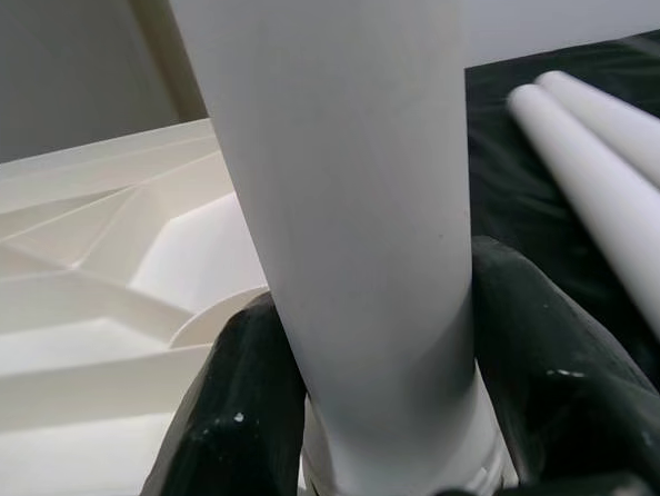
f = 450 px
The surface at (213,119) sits 62 mm from the camera.
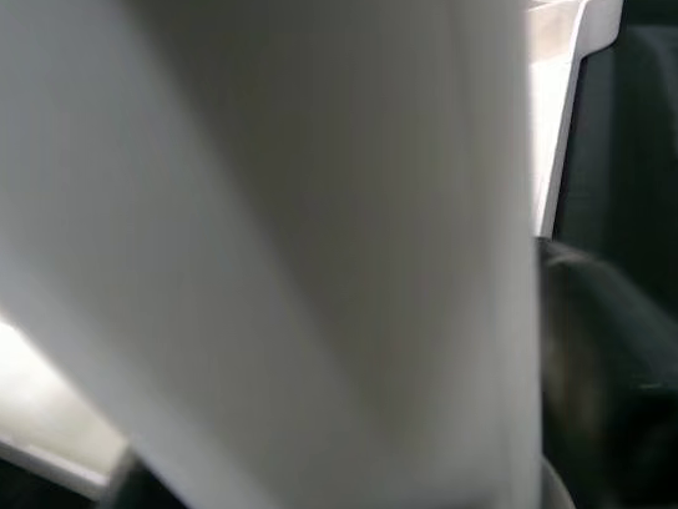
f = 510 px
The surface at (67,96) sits 46 mm from the camera.
